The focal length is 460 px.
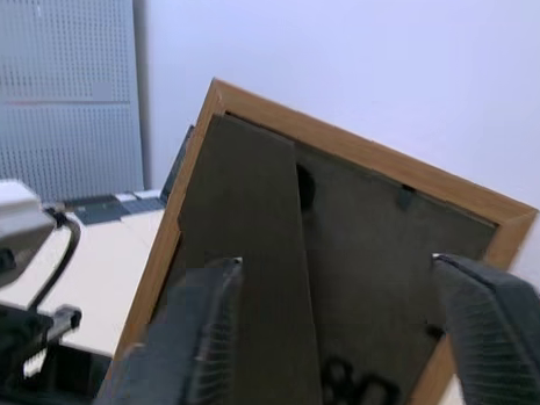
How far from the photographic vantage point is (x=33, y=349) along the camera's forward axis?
0.626 feet

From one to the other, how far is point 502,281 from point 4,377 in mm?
184

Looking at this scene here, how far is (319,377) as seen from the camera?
0.144 meters

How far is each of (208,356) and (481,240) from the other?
10.2 cm

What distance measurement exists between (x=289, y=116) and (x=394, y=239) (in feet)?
0.168

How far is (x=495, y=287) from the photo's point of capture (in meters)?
0.074

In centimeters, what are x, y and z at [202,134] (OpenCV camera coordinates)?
(-2.2, -2.2, 15.4)

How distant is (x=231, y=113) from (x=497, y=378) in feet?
0.371

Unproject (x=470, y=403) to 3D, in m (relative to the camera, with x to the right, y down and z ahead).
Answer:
(0.036, 0.036, 0.076)

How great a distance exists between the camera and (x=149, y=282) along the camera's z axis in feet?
0.530

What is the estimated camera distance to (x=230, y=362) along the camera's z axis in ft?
0.252

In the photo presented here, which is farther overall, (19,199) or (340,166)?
(19,199)

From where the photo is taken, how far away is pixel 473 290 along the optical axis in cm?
7.9

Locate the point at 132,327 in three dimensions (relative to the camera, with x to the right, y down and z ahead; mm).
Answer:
(-50, 46, 165)

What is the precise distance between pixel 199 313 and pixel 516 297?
52 mm

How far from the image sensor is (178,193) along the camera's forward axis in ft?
0.512

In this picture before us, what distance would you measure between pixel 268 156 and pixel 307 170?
0.043 feet

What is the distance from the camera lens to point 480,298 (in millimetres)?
76

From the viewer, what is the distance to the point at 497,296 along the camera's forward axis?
72 millimetres
